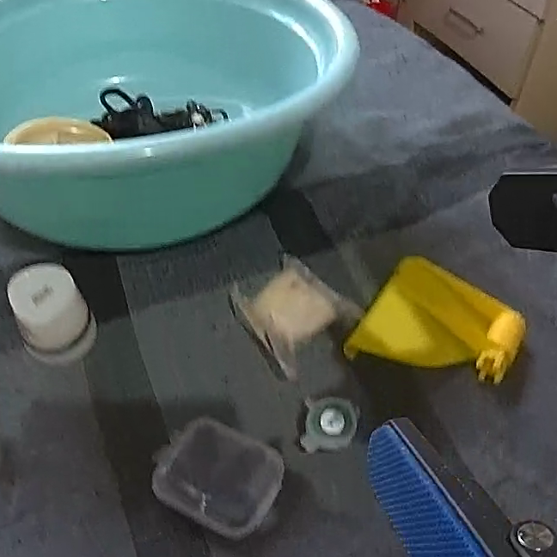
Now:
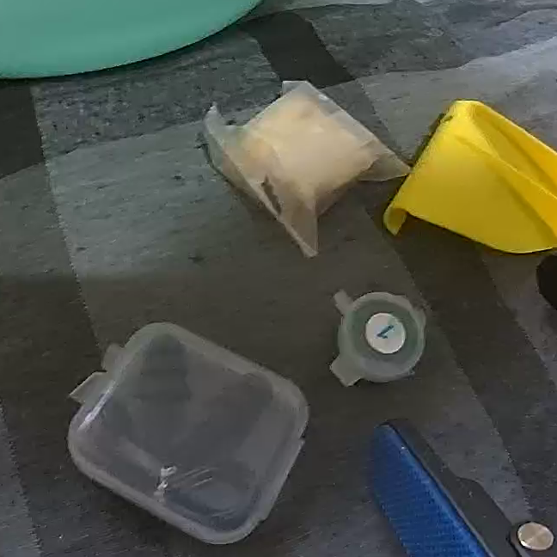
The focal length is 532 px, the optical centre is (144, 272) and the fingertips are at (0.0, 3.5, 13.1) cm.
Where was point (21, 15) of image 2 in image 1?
[112, 221]
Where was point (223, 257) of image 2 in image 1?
[240, 378]
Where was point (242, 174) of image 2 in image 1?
[252, 327]
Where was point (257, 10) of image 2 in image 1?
[270, 193]
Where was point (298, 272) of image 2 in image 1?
[284, 387]
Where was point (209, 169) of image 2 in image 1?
[233, 320]
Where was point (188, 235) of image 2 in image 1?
[220, 365]
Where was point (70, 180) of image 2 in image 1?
[146, 327]
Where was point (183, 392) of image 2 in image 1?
[215, 455]
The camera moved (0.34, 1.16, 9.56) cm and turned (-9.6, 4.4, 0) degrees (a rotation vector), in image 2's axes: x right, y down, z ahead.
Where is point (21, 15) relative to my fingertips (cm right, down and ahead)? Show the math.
Match in image 1: (112, 221)
Lens distortion: too large to triangulate
Estimated depth ≈ 14.2 cm
Right of the camera ≈ -3.7 cm
Down from the camera ≈ -7.6 cm
From the fingertips = (right, down, depth) − fingertips = (-3.7, -7.6, 14.2) − (0.0, 3.5, 13.1) = (-3.7, -11.1, 1.1) cm
Between the fingers? no
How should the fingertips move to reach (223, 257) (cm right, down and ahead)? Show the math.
Match in image 1: (240, 378)
Lens distortion: too large to triangulate
Estimated depth ≈ 13.9 cm
Right of the camera = (x − centre x) × depth ÷ focal length = (223 − 144) × 13.9 ÷ 532 = 2.1 cm
Down from the camera = (y − centre y) × depth ÷ focal length = (257 − 272) × 13.9 ÷ 532 = -0.4 cm
From the fingertips = (right, down, depth) − fingertips = (2.1, -0.4, 13.9) − (0.0, 3.5, 13.1) = (2.1, -3.9, 0.8) cm
Between the fingers? no
